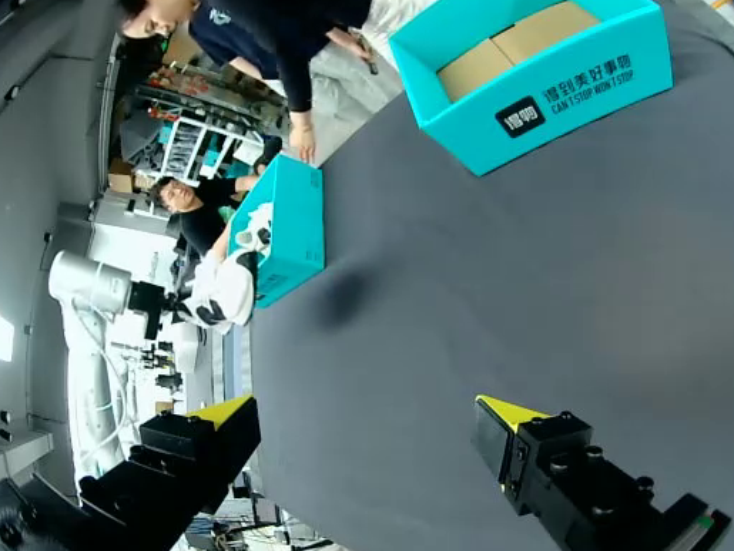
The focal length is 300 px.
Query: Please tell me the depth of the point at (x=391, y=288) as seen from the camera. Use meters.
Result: Around 0.514 m.
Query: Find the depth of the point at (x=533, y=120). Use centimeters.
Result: Around 29.8 cm.
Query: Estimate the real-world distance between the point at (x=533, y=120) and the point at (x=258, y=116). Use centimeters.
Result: Around 345.9 cm.
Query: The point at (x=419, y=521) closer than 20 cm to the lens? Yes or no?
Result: No.
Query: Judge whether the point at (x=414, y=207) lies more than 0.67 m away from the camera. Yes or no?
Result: No.
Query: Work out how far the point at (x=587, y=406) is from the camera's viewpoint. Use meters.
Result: Around 0.243 m.
